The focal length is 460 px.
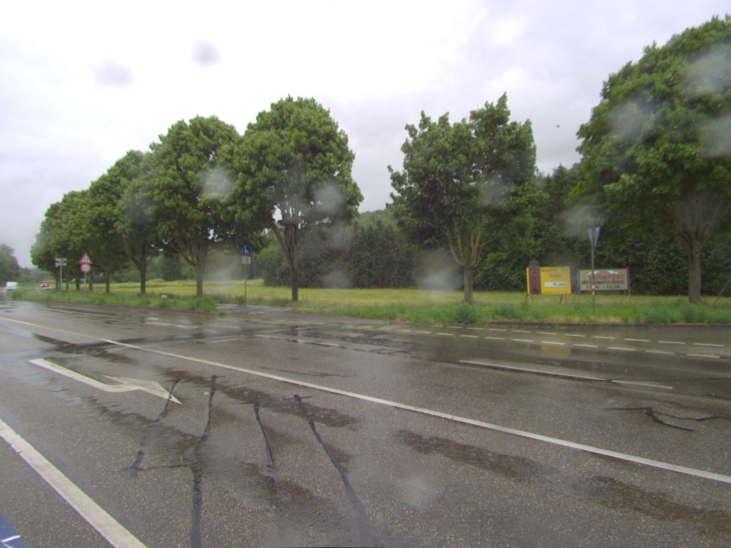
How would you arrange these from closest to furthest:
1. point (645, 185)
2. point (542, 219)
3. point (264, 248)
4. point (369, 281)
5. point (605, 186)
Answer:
point (645, 185)
point (605, 186)
point (264, 248)
point (542, 219)
point (369, 281)

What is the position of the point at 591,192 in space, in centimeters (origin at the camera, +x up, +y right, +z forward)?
(400, 1144, 2399)

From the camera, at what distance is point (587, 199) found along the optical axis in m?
23.3

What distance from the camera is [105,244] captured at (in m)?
40.0

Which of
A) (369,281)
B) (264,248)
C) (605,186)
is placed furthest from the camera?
(369,281)

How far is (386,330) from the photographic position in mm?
17012

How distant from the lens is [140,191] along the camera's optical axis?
2724cm

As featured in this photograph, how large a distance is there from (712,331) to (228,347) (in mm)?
14146

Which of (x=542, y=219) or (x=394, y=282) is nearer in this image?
(x=542, y=219)

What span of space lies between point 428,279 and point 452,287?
478 cm

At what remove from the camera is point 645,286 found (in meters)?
38.3

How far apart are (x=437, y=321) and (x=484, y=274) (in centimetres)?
3137

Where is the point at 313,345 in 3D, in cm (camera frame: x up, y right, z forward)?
(-155, -116, 1003)

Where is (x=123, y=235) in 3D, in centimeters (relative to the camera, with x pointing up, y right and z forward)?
(311, -2004, 3650)

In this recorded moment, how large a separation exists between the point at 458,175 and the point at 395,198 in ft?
9.70

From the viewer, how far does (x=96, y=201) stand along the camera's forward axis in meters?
34.7

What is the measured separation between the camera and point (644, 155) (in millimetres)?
18608

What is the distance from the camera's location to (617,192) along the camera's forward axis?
1865 cm

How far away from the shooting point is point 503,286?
1828 inches

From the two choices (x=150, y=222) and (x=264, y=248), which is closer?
(x=150, y=222)

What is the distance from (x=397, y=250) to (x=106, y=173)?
32.7 metres

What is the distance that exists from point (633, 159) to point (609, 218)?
11.4ft

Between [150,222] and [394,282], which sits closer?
[150,222]
